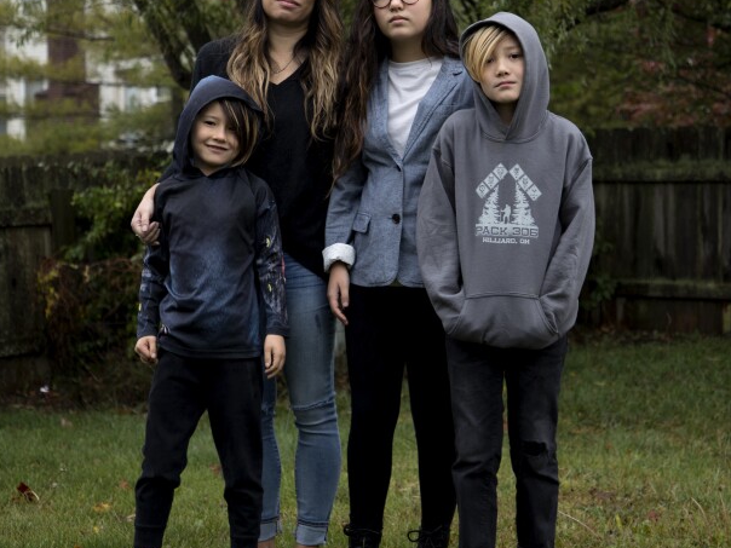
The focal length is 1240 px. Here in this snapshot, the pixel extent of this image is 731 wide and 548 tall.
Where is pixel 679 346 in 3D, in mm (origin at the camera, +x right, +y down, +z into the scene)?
(2486, 574, 9821)

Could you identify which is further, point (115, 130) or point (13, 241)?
point (115, 130)

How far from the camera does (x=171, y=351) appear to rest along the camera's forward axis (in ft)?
12.8

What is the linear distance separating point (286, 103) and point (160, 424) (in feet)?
3.62

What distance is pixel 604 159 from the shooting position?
11.0 meters

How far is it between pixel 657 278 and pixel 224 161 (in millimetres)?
7513

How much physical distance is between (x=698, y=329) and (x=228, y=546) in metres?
6.80

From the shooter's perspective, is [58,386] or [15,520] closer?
[15,520]

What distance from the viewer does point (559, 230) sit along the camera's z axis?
373cm

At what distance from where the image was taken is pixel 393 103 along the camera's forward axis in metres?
4.00

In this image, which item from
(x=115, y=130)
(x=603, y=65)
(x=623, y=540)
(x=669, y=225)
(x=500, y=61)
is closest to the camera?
(x=500, y=61)

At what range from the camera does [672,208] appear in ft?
35.0

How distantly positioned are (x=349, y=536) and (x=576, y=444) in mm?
2794

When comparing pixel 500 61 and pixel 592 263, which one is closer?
pixel 500 61

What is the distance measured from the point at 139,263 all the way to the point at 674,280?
4831 mm

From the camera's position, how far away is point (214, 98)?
385 centimetres

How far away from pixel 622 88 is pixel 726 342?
454cm

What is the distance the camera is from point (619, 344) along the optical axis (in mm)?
10379

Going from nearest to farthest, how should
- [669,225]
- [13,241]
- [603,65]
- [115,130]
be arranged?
[13,241] → [669,225] → [603,65] → [115,130]

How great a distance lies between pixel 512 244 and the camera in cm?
364

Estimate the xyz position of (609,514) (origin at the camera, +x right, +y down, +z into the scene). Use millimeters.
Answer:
(1003, 990, 5122)

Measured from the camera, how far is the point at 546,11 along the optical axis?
7.86m

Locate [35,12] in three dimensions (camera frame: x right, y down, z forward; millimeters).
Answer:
(-4555, -3611, 17086)
